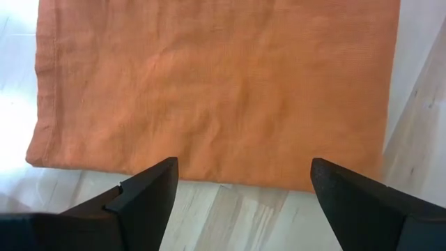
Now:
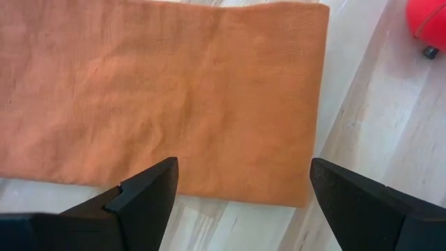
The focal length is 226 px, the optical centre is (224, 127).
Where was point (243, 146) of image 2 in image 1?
[304, 134]
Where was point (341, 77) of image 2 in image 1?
[413, 53]
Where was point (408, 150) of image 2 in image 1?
out of view
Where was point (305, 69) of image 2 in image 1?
[373, 46]
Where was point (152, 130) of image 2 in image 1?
[209, 121]
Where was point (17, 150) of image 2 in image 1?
[92, 144]
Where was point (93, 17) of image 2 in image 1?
[149, 15]
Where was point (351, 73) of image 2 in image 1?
[426, 47]
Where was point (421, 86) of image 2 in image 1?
out of view
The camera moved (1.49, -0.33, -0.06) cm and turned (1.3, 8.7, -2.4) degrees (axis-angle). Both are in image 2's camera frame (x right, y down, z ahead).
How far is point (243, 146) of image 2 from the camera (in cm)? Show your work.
Match in image 1: (304, 134)
Lens distortion: small
Without the rotation = (304, 134) rotated by (-1.3, -8.7, 2.4) degrees = (267, 141)
Parallax in x = 267 − 243 = 24 px
Pixels from centre = 267 − 224 = 43 px
Depth = (focal length × move right − pixels from centre × move ahead) / parallax = (226 × 1.49 − 43 × (-0.06)) / 24 = (336.74 − (-2.58)) / 24 = 339.32 / 24 = 14.1 cm
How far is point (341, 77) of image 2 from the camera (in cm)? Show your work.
Match in image 1: (413, 53)
Lens distortion: small
Without the rotation = (413, 53) rotated by (-1.3, -8.7, 2.4) degrees = (362, 72)
Parallax in x = 362 − 341 = 21 px
Pixels from centre = 362 − 224 = 138 px
Depth = (focal length × move right − pixels from centre × move ahead) / parallax = (226 × 1.49 − 138 × (-0.06)) / 21 = (336.74 − (-8.28)) / 21 = 345.02 / 21 = 16.4 cm
